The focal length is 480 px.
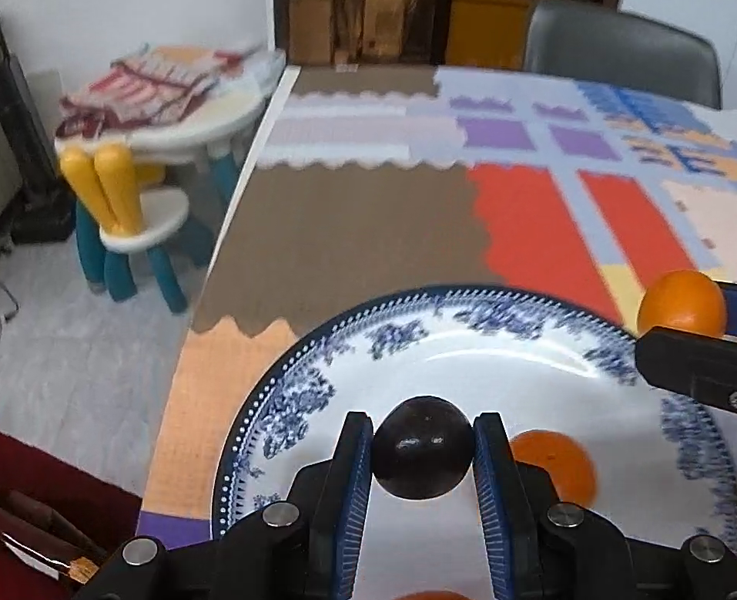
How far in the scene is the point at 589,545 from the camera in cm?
6.3

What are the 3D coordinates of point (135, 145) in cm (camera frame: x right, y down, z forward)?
(-54.0, -34.9, 95.2)

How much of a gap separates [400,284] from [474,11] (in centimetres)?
103.9

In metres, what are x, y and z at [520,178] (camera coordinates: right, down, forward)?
(0.114, -0.094, 0.341)

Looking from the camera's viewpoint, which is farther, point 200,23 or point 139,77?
point 200,23

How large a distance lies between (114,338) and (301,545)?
1.294 m

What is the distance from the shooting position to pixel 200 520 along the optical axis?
16.1 centimetres

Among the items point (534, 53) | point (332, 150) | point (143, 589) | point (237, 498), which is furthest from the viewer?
point (534, 53)

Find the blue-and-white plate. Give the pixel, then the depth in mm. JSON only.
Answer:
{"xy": [304, 399], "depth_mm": 193}

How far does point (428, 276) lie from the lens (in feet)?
0.861

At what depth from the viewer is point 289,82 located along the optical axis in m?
0.491

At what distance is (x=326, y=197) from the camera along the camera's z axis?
0.319 metres

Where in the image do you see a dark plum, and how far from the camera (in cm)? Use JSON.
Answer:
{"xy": [423, 456], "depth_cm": 10.7}

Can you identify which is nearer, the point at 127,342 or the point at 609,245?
the point at 609,245

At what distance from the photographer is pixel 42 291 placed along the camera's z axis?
4.255 ft

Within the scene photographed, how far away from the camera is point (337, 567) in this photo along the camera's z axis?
6.9cm

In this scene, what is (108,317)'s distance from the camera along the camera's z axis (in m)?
1.218

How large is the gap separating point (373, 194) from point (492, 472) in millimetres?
257

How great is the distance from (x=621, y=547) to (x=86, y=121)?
1.267 m
